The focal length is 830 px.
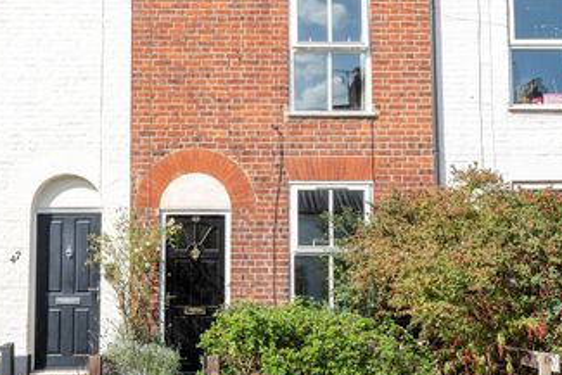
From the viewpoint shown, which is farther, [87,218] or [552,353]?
[87,218]

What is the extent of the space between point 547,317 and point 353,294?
8.79 ft

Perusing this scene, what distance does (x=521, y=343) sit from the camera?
8030 millimetres

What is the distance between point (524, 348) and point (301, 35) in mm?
5418

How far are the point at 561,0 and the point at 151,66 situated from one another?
232 inches

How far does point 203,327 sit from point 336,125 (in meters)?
3.20

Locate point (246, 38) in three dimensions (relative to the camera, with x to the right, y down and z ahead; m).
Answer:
(-0.47, -2.05, 11.35)

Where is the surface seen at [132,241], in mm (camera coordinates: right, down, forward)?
(-1893, 676, 10672)

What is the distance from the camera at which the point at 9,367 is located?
23.6 ft

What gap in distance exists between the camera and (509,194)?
345 inches

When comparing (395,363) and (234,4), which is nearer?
(395,363)

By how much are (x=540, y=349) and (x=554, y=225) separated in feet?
3.83

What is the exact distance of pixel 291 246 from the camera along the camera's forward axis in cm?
1105

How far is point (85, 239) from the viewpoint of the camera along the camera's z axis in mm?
11200

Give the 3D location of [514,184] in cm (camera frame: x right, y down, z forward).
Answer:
(318, -5, 1133)

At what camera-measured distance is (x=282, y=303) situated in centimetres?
1094

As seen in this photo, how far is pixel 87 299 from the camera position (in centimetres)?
1123

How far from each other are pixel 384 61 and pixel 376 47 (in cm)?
23

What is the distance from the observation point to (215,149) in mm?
11157

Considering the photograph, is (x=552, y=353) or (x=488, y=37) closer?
(x=552, y=353)

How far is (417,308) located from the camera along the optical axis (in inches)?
315
